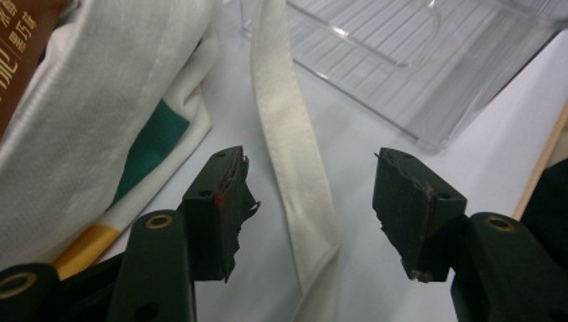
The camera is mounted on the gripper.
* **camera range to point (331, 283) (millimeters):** 120
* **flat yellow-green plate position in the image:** can't see any flat yellow-green plate
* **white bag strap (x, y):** (295, 168)
